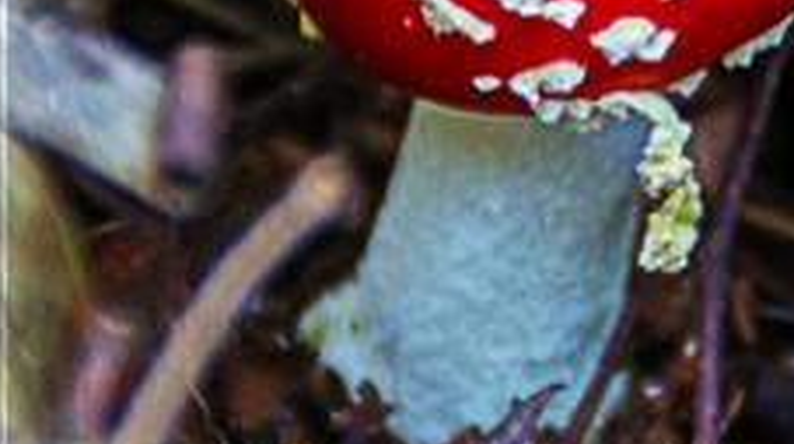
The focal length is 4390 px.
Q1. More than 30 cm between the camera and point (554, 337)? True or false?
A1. True

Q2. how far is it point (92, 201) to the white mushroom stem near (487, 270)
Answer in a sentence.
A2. distance from point (92, 201) to the white mushroom stem near (487, 270) is roughly 5.5 cm

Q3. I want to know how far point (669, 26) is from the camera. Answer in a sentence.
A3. Relative to the camera, point (669, 26) sits at a depth of 43.5 cm.

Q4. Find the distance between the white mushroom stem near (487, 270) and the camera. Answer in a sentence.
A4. The estimated depth of the white mushroom stem near (487, 270) from the camera is 48.6 cm.

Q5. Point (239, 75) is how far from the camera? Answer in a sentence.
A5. The distance between the lens and point (239, 75) is 45.9 cm.

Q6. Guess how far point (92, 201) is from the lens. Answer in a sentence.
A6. Seen from the camera, point (92, 201) lies at a depth of 45.0 cm.

